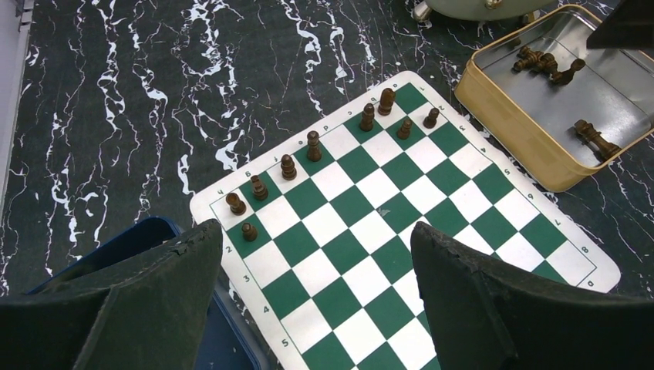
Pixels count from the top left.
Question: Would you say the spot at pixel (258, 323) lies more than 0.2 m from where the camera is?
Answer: yes

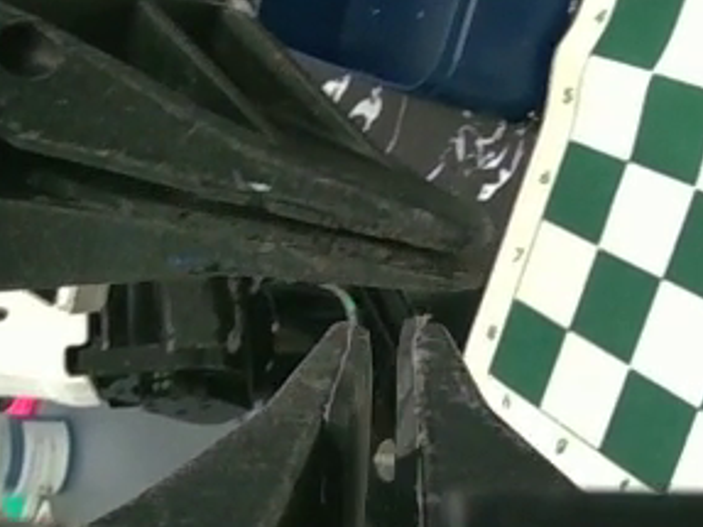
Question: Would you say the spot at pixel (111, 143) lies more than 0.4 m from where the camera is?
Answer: no

